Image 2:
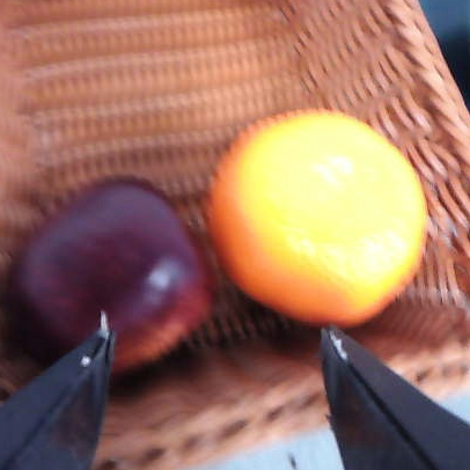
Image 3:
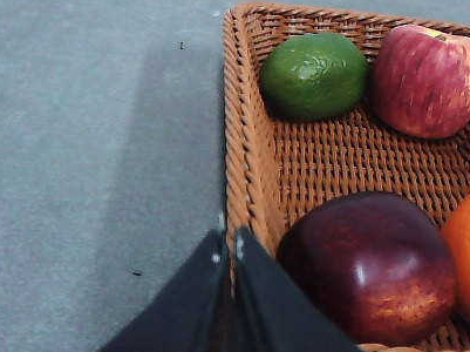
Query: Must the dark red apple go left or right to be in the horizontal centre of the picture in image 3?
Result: left
